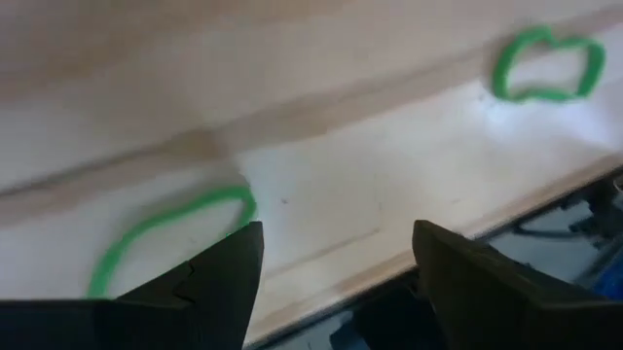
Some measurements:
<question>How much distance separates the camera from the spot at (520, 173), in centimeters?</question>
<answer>19.5 centimeters</answer>
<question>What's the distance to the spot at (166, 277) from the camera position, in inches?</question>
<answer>2.6 inches</answer>
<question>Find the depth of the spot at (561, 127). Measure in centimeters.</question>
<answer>18.2 centimeters</answer>
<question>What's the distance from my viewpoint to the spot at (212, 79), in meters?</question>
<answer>0.089 meters</answer>
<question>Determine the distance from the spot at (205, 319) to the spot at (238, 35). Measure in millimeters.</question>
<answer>70 millimeters</answer>
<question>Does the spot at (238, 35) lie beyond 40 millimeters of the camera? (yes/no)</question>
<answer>yes</answer>
